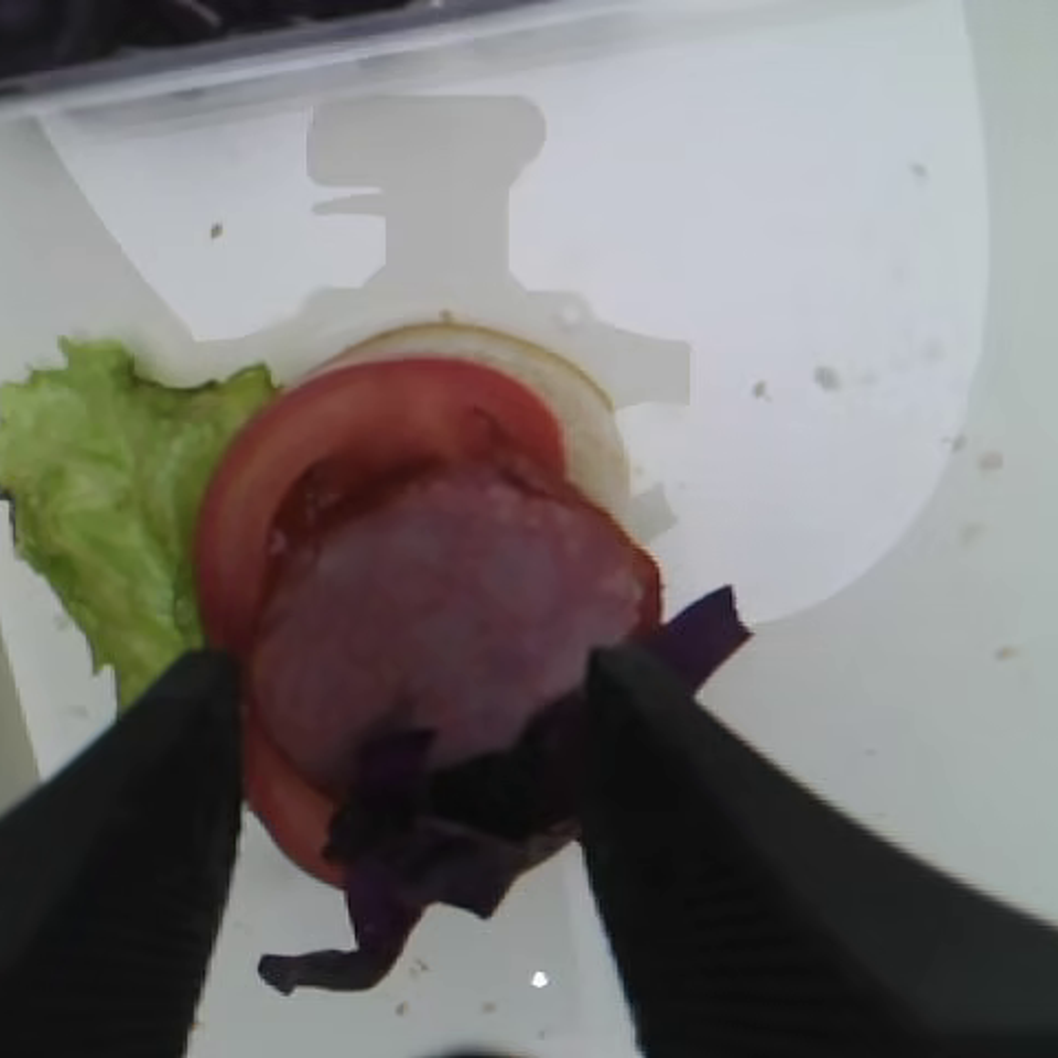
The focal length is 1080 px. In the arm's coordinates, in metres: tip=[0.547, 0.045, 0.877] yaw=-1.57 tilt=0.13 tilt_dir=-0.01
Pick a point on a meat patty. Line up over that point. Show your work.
Meat patty: pixel (455, 607)
Spot straight below the gripper: (410, 603)
Error right in the image ≈ 0.006 m
Error up in the image ≈ -0.001 m
Image right, in the arm's axes = (cos(yaw), sin(yaw)) = (cos(-1.57), sin(-1.57)) = (0.001, -1.000)
Image up, in the arm's axes = (-sin(yaw), cos(yaw)) = (1.000, 0.001)
Move = error right * image right + error up * image up = 0.006 * (0.001, -1.000) + (-0.001) * (1.000, 0.001) = (-0.001, -0.006) m
New position = tip + move = (0.547, 0.045) + (-0.001, -0.006) = (0.546, 0.039) m
Length of the move = sqrt((-0.001)^2 + (-0.006)^2) = 0.006 m
Already lined up (within 0.02 m)? 0.006 < 0.02, so yes
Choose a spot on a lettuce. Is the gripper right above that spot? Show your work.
Lettuce: pixel (102, 457)
Spot straight below the gripper: (410, 603)
Error right in the image ≈ -0.053 m
Error up in the image ≈ 0.015 m
Image right, in the arm's axes = (cos(yaw), sin(yaw)) = (cos(-1.57), sin(-1.57)) = (0.001, -1.000)
Image up, in the arm's axes = (-sin(yaw), cos(yaw)) = (1.000, 0.001)
Move = error right * image right + error up * image up = -0.053 * (0.001, -1.000) + 0.015 * (1.000, 0.001) = (0.015, 0.053) m
New position = tip + move = (0.547, 0.045) + (0.015, 0.053) = (0.562, 0.098) m
Length of the move = sqrt(0.015^2 + 0.053^2) = 0.055 m
Lined up (within 0.02 m)? 0.055 >= 0.02, so no
